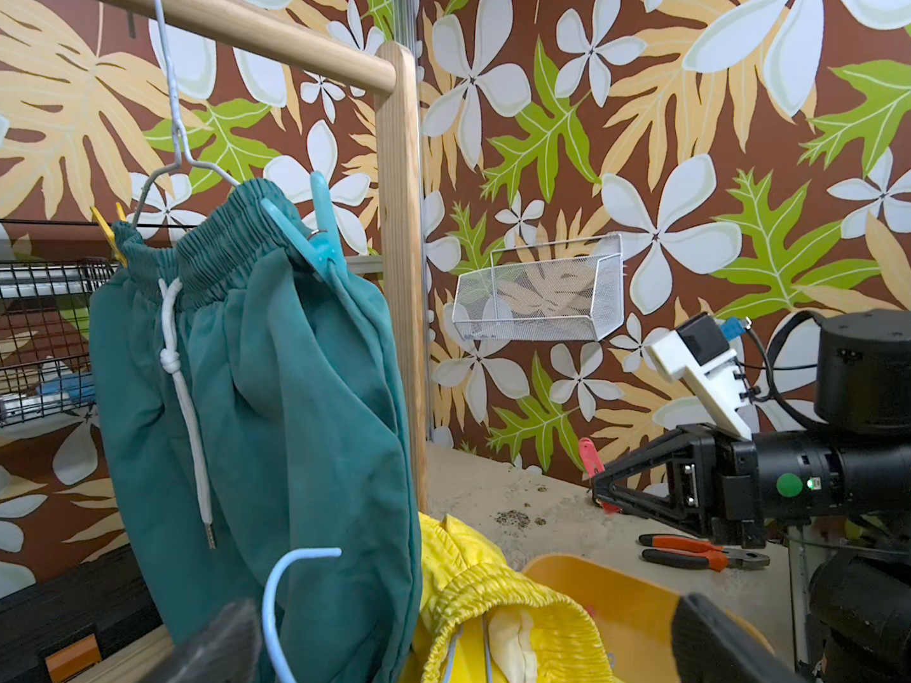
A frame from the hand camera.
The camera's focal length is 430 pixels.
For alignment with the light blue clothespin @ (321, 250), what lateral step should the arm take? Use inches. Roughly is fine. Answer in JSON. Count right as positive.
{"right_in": -3}

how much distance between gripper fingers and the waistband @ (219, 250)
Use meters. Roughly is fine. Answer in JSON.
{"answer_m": 0.24}

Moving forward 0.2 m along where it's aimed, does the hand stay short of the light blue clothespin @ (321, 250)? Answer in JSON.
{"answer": false}

